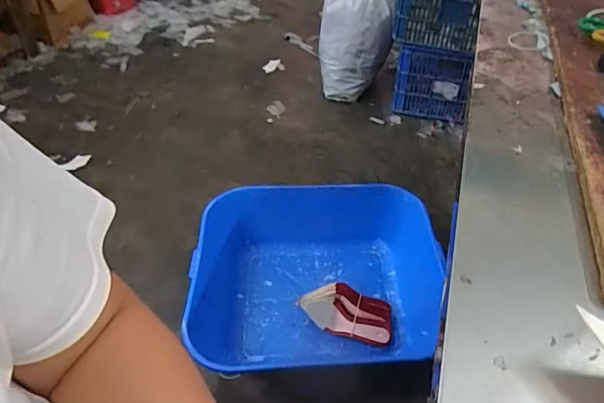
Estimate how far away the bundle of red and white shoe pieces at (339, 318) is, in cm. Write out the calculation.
Endpoints: (298, 299), (391, 337)
Real span ≈ 25.3 cm
Span in the image = √((391 − 298)² + (337 − 299)²) = 100 px
Focal length ≈ 450 px
Depth = focal length × real span ÷ span in the image = 450 × 25.3 ÷ 100 = 113.8 cm
